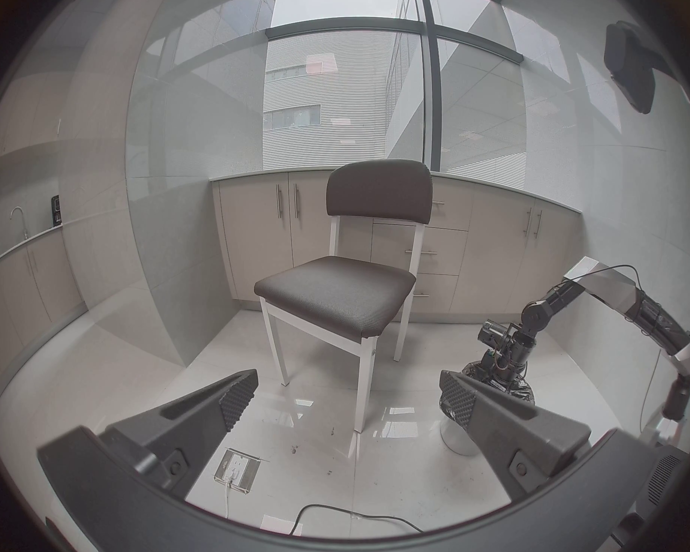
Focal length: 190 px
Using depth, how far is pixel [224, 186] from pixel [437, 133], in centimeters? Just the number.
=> 126.7
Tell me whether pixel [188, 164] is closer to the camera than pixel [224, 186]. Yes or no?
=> Yes.
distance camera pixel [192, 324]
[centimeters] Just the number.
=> 73.3
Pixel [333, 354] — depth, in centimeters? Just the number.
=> 85.2
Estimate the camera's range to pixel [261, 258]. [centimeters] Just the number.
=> 93.6
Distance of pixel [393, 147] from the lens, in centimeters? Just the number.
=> 113.1
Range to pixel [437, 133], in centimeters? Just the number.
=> 97.6
